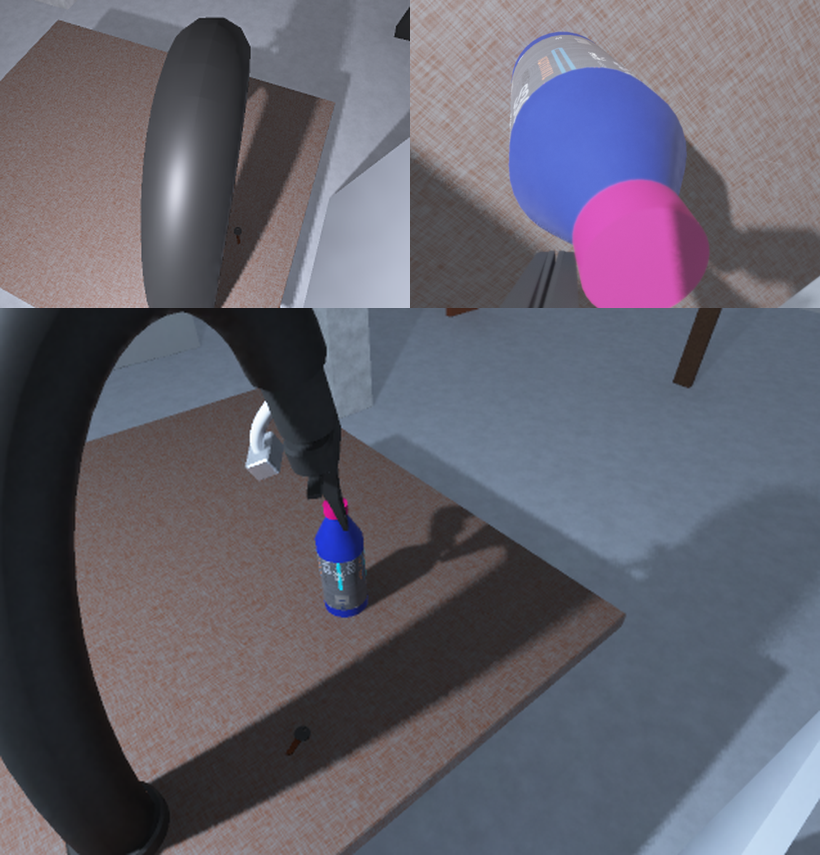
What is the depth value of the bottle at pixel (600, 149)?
I'd estimate 10.6 cm.

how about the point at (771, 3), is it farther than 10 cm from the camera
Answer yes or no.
yes

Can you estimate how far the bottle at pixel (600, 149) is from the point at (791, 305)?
It comes to 156.9 cm.

